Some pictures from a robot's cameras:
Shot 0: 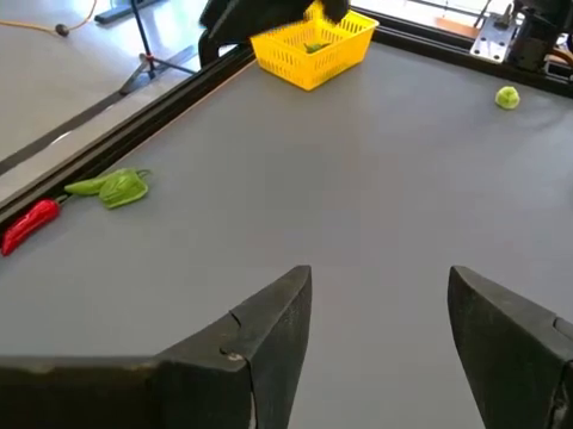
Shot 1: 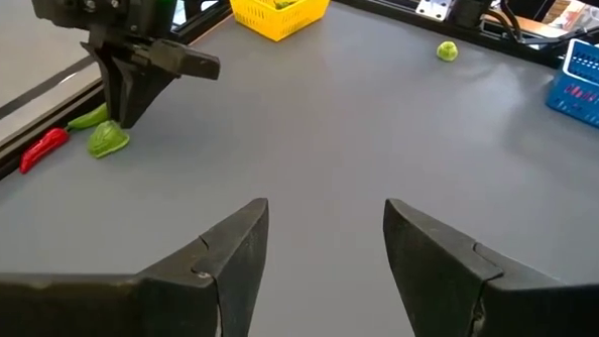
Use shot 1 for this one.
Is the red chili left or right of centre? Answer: Left
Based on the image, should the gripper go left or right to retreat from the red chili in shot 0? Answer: Right
